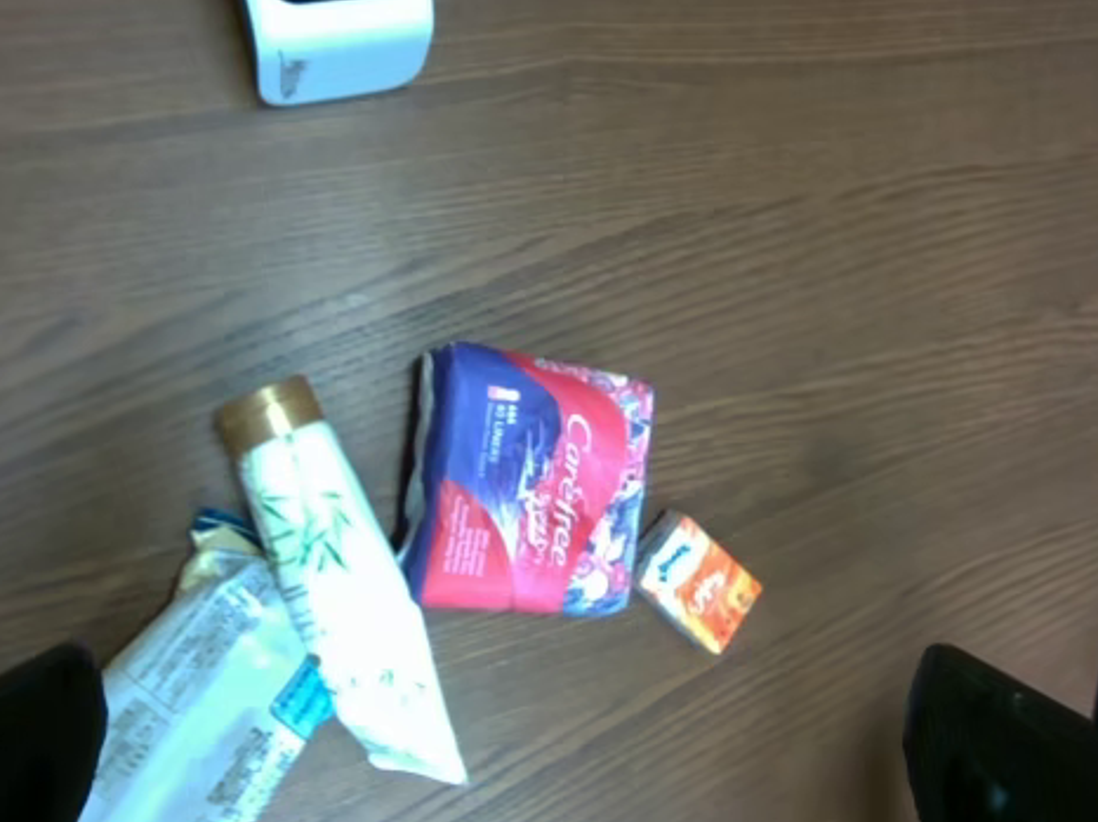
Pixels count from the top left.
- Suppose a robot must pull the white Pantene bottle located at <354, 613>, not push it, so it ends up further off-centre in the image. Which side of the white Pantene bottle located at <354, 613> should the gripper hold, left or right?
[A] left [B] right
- [A] left
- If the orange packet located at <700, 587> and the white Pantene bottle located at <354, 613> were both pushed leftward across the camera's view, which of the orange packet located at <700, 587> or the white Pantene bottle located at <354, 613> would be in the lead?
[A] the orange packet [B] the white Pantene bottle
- [B] the white Pantene bottle
